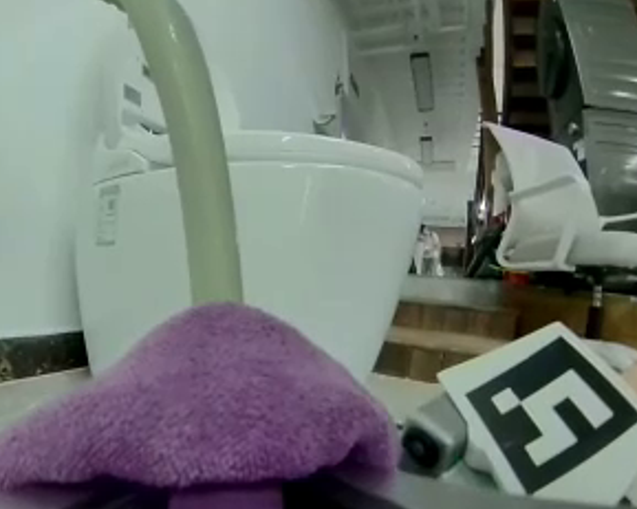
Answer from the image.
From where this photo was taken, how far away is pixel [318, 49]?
2118 mm

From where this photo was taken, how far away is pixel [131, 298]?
455 mm

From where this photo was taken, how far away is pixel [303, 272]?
437 mm

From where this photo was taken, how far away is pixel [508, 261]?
1118 mm

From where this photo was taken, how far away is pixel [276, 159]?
425 mm

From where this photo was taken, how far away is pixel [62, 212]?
562 mm

